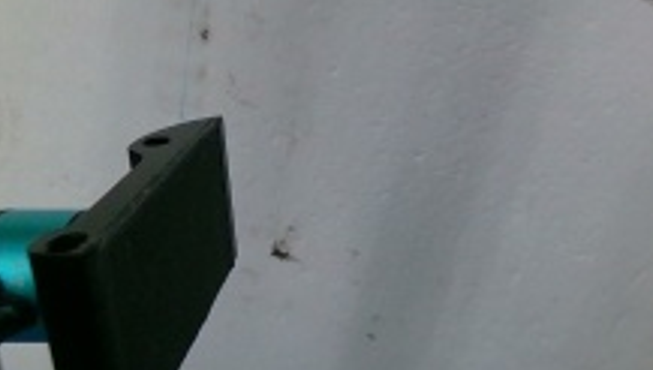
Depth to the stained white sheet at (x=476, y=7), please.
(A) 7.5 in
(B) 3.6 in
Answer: A
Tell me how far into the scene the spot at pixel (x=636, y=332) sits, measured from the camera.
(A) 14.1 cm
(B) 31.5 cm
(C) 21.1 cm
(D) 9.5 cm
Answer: C
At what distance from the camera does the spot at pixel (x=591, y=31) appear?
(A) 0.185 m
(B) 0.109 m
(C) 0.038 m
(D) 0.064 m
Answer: A
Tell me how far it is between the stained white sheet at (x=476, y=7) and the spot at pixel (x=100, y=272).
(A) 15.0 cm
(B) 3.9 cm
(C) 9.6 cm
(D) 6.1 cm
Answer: A
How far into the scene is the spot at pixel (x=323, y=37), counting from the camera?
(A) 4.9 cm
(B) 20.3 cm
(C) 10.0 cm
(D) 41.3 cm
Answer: B
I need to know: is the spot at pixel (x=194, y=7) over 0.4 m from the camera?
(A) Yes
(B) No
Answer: B
